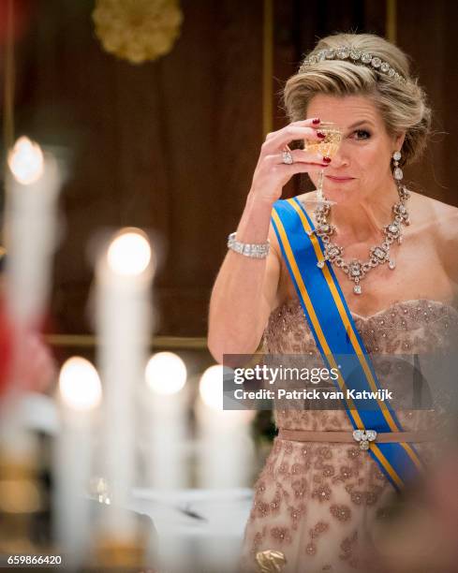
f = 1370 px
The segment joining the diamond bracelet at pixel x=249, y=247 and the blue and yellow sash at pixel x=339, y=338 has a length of 22 cm.
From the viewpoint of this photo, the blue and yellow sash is 217 cm away.
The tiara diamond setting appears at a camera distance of 214 cm.
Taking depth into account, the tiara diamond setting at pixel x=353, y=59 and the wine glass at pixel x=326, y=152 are 16 cm apart.
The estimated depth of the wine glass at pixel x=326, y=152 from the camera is 212 cm.
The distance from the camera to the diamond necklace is 221 cm.
